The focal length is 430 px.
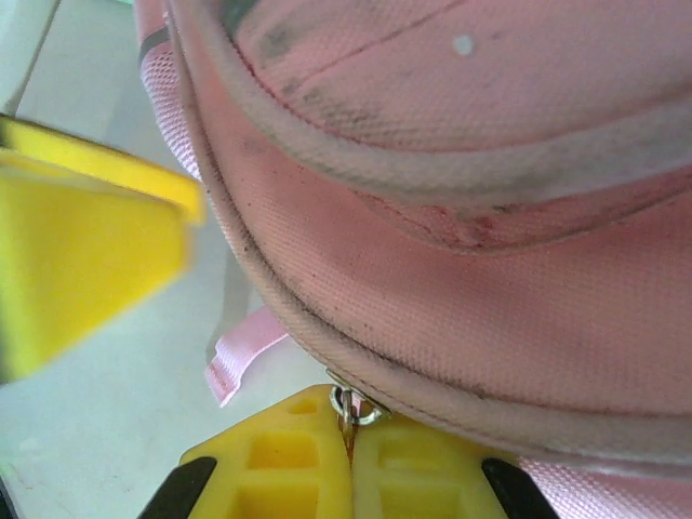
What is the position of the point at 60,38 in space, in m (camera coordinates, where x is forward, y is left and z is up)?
(0.454, 0.307, 0.239)

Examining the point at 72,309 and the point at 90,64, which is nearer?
the point at 72,309

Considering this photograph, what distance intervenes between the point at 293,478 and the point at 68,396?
352 millimetres

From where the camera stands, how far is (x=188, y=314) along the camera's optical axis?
10.87 inches

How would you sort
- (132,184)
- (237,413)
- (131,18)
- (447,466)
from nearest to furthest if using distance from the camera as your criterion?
1. (447,466)
2. (132,184)
3. (237,413)
4. (131,18)

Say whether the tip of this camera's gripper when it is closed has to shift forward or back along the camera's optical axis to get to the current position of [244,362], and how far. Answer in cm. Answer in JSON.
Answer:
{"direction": "forward", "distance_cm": 14.1}

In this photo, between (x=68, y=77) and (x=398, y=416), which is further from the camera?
(x=68, y=77)

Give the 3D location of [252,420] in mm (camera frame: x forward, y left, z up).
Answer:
(75, 16, -29)

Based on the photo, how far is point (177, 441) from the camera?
26.2cm

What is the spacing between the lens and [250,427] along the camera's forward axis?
0.242 ft

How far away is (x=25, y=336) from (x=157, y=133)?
0.304 meters

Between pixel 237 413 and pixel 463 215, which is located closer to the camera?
pixel 463 215

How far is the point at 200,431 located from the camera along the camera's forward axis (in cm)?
25.3

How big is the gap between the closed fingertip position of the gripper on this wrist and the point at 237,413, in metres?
0.169

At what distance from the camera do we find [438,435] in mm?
70

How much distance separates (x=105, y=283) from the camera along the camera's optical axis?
0.074 metres

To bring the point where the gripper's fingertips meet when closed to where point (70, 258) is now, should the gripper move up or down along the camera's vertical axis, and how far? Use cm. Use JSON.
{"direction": "up", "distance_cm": 3.4}

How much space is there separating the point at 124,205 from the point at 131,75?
357 millimetres

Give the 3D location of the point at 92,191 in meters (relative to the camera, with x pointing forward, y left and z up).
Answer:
(0.071, 0.042, 0.011)

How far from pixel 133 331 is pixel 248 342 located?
4.71 inches

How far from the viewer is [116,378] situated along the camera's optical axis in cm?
30.4

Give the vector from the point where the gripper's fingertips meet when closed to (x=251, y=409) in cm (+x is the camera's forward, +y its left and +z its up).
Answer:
(14.3, 5.3, -5.0)

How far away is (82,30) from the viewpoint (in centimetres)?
43.0

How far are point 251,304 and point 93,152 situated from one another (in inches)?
5.07

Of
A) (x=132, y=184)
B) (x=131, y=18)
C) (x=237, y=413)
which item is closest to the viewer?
(x=132, y=184)

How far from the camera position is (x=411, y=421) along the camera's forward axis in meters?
0.074
